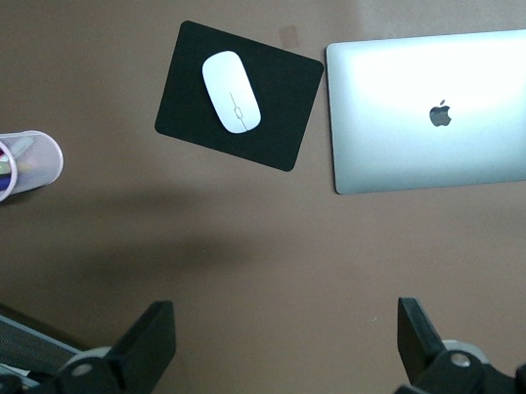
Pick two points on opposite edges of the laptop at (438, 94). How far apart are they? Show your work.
Actual size ~ 20.9 cm
Edges: (434, 36), (445, 186)
Apparent size = sqrt((445 - 434)**2 + (186 - 36)**2) = 150 px
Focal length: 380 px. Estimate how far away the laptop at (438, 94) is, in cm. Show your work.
Depth = focal length * actual size / apparent size = 380 * 20.9 / 150 = 52.9 cm
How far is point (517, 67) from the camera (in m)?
0.522
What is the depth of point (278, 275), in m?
0.570
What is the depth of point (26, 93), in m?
0.535
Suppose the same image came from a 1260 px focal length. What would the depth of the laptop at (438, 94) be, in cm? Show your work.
Depth = focal length * actual size / apparent size = 1260 * 20.9 / 150 = 175.6 cm
